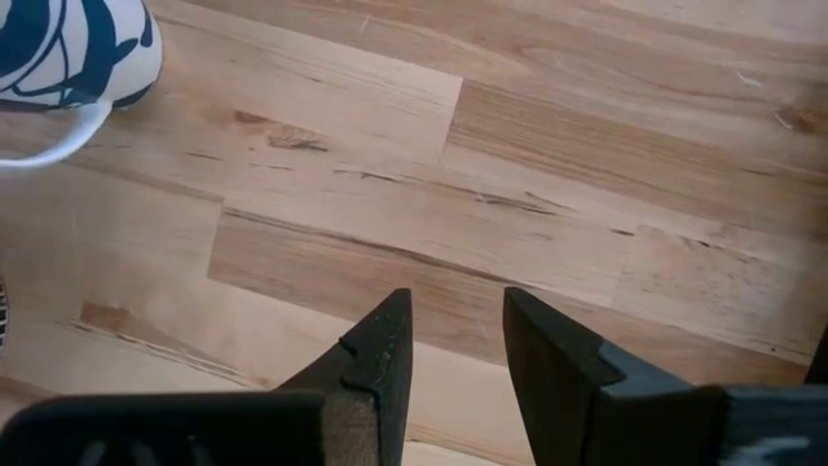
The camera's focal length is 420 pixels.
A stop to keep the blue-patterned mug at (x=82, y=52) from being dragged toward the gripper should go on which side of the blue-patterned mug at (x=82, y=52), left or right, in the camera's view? right
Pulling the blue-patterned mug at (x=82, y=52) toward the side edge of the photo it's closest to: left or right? left
